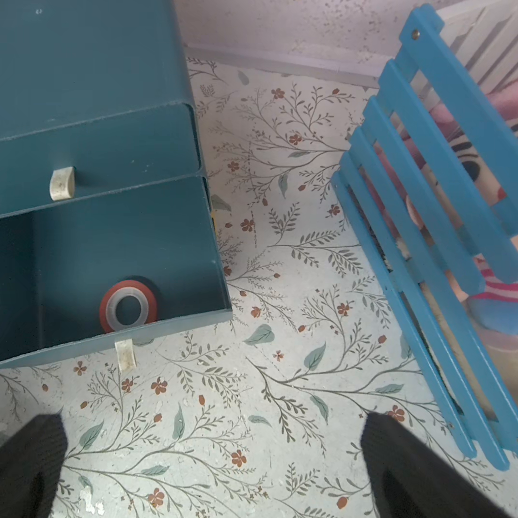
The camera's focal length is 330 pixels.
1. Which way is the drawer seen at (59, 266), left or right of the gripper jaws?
Left.
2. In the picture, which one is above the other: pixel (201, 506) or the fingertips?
The fingertips.
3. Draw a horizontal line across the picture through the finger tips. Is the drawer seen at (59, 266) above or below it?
Above.
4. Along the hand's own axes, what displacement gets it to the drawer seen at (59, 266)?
164 mm left; 80 mm down; 236 mm forward.
